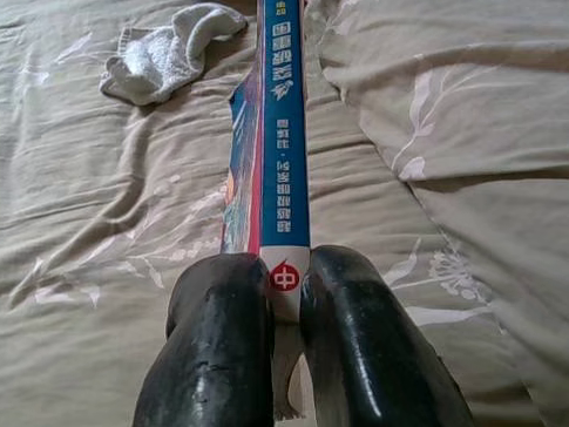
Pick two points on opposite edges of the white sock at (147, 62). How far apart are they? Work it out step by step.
True size ≈ 20.7 cm
Endpoints: (104, 94), (226, 7)
Size in the image = √((226 - 104)² + (94 - 7)²) = 150 px
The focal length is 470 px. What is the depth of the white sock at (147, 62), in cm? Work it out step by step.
Distance = focal length × true size / size in the image = 470 × 20.7 / 150 = 64.9 cm
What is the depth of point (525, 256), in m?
0.299
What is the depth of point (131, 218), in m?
0.476
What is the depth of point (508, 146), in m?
0.327
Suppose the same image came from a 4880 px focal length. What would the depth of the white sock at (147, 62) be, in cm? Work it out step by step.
Distance = focal length × true size / size in the image = 4880 × 20.7 / 150 = 673.4 cm
